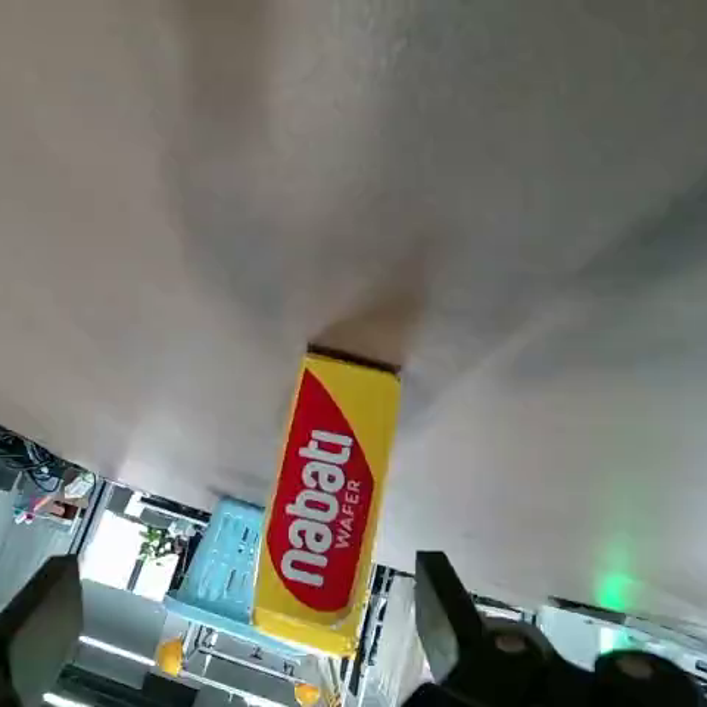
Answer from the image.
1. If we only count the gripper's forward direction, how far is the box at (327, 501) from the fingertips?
2.6 centimeters.
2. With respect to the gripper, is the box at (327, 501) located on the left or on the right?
Right.
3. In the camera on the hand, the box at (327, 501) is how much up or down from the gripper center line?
Up: 0.5 centimeters.
